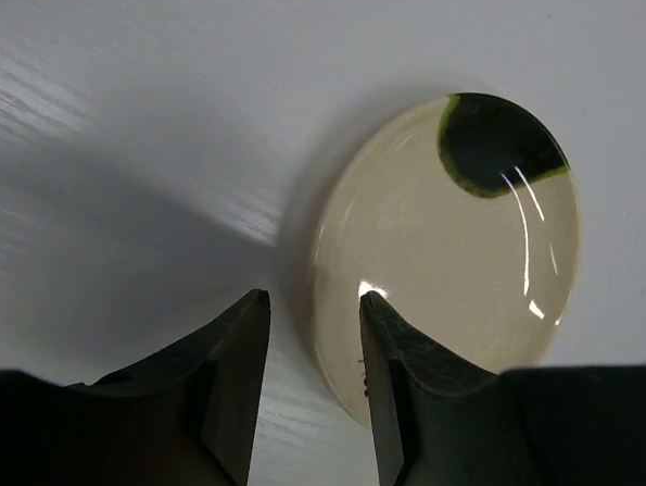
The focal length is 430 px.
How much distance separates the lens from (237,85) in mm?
139

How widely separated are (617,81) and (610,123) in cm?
2.2

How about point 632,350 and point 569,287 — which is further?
point 632,350

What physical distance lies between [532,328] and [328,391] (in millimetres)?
114

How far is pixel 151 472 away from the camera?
60 mm

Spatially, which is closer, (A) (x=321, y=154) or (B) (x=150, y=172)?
(B) (x=150, y=172)

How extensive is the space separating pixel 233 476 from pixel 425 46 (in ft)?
0.529

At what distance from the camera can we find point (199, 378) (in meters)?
0.077

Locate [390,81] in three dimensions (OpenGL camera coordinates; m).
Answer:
(0.026, 0.062, -0.163)

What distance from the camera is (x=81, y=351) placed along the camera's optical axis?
13.2 cm

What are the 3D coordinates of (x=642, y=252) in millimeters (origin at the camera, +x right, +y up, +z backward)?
(204, -6, -264)

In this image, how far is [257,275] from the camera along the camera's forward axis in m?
0.153

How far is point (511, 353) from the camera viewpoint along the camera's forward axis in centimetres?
21.2

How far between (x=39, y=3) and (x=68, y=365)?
102 mm

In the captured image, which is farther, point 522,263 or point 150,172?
point 522,263

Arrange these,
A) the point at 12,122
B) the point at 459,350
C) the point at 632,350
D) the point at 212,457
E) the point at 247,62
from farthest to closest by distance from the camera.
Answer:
the point at 632,350 → the point at 459,350 → the point at 247,62 → the point at 12,122 → the point at 212,457

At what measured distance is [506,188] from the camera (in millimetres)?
190

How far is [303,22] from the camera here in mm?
145

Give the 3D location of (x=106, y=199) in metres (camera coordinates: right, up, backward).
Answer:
(-0.065, 0.013, -0.128)

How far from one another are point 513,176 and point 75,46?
170 mm

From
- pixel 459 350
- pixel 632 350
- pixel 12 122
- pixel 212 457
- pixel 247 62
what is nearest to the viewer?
pixel 212 457

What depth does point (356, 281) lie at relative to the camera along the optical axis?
16.6cm

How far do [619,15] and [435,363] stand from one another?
233 mm
